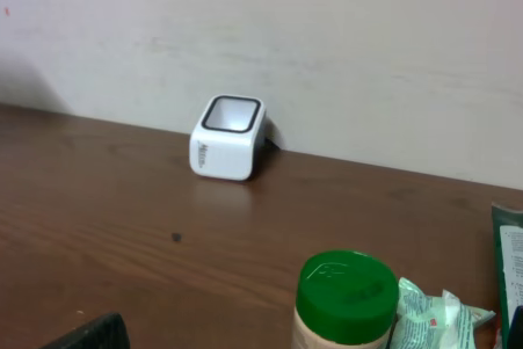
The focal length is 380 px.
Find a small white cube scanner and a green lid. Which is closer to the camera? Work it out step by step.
Small white cube scanner: at (227, 137), depth: about 50.3 cm
Green lid: at (348, 289), depth: about 23.5 cm
Compare the depths: 23.5 < 50.3
Closer: green lid
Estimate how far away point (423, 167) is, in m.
0.598
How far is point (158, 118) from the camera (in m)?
0.667
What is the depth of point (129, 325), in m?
0.301
